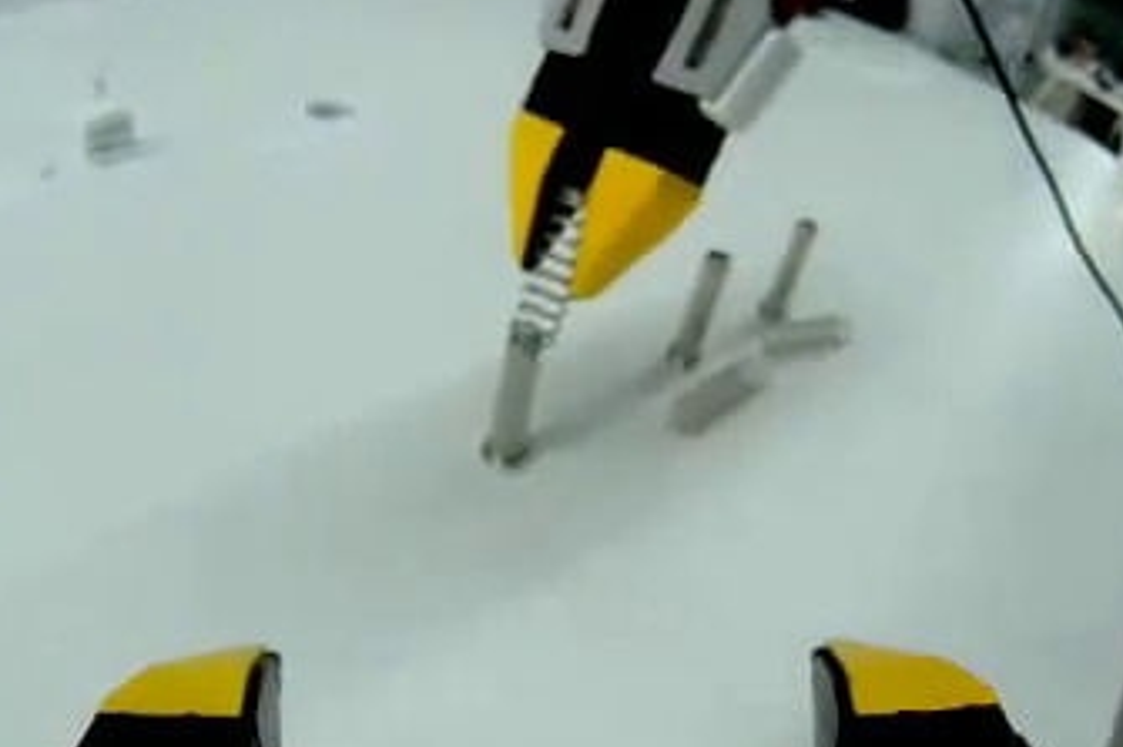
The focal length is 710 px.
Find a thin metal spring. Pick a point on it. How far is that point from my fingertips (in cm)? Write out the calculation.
Where the fingertips would meet: at (556, 656), depth ≈ 11.6 cm
Thin metal spring: at (548, 283), depth ≈ 22.2 cm
Ahead = object depth − fingertip depth = 22.2 − 11.6 = 10.6 cm
Right of the fingertips ≈ 0.0 cm
Down from the fingertips ≈ -7.1 cm
Distance = √(ahead² + right² + down²) = √(10.6² + 0.0² + (-7.1)²) = 12.8 cm
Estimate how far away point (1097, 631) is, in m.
0.218
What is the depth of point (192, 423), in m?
0.244
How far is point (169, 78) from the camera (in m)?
0.511
